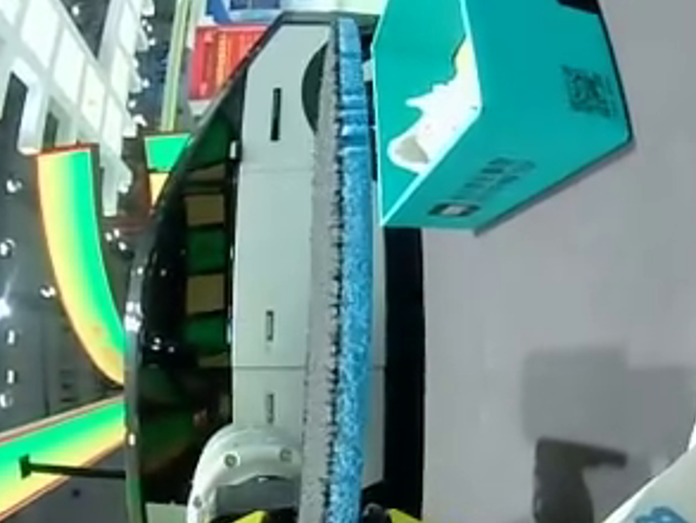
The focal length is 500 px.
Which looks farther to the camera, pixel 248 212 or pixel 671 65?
pixel 248 212

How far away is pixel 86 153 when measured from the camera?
6.168 m

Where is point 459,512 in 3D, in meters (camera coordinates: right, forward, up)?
(0.182, 0.713, -0.390)

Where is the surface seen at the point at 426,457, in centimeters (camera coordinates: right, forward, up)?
(15.4, 90.6, -37.1)

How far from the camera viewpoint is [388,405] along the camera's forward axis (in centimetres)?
247.3

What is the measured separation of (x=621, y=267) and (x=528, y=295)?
0.578ft

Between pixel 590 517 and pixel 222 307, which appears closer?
pixel 590 517

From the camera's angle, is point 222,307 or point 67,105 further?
point 67,105

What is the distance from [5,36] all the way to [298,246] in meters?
5.962

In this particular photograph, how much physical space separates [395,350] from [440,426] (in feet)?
5.532

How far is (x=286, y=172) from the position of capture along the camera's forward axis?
2.674 m

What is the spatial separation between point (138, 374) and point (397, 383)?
138.2 centimetres

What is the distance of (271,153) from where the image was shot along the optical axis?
8.832 ft

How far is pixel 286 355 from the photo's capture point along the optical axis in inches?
97.94

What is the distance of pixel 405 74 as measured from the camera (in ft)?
2.418

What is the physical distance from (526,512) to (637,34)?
504 millimetres

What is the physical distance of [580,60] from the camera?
362mm

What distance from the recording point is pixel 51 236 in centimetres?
603.9

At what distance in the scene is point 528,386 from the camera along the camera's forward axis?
533 millimetres

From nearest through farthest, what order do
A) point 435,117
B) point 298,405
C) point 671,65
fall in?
point 671,65 < point 435,117 < point 298,405

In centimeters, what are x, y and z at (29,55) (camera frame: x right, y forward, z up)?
(-444.2, 575.8, 313.3)

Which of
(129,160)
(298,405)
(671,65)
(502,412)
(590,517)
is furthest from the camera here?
(129,160)

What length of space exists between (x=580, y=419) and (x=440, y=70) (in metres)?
0.554
